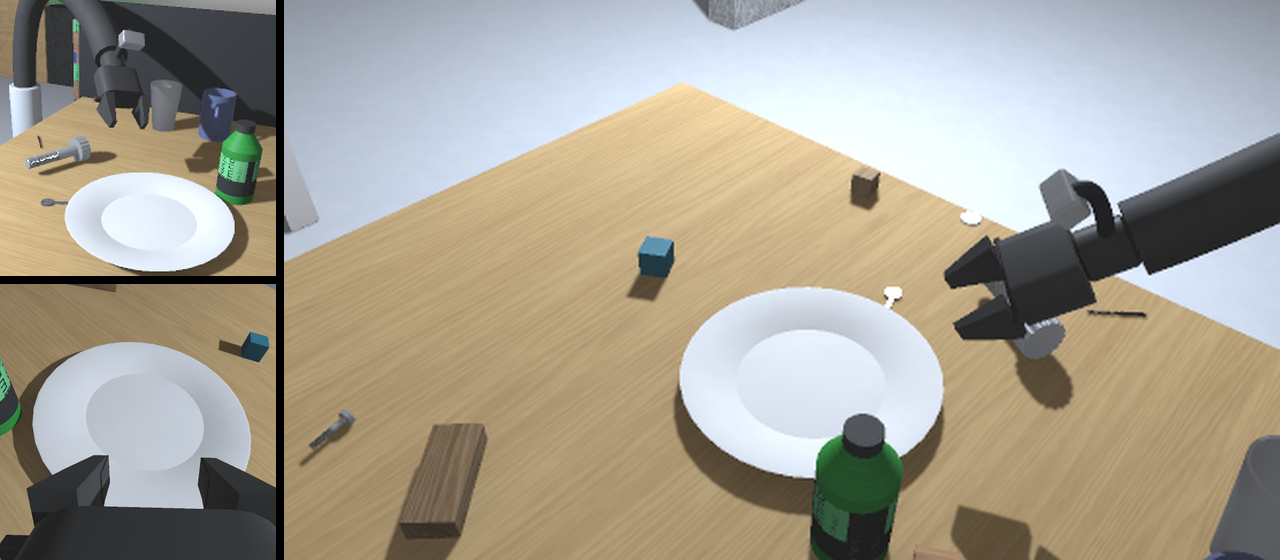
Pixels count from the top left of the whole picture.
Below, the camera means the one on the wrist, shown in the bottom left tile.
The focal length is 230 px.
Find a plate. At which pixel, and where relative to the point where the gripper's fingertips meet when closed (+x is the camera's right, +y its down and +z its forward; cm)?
(141,421), offset (-0.5, -2.7, 14.8)

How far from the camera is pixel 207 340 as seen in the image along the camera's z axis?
0.400 metres

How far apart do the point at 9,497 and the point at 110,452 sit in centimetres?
9.9

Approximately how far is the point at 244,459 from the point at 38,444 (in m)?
0.213

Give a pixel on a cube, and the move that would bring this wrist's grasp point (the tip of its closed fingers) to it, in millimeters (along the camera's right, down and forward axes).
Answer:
[254,346], offset (178, -147, 237)

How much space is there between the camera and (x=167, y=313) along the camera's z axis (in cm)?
43.1

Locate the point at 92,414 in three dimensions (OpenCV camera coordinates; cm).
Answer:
(-5.2, -0.8, 27.1)

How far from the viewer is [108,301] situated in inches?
16.71

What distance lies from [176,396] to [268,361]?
0.669 ft

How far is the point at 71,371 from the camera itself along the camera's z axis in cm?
29.2

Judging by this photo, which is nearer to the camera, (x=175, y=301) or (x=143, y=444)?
(x=143, y=444)

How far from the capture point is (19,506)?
0.209 meters

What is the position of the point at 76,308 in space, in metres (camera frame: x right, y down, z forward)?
(-0.104, -0.192, 0.398)

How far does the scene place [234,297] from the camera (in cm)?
51.1

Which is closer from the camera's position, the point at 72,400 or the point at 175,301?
the point at 72,400

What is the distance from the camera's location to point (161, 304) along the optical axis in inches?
17.61

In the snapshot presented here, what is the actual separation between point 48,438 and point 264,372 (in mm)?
338

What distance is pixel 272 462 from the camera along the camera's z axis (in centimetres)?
27.1
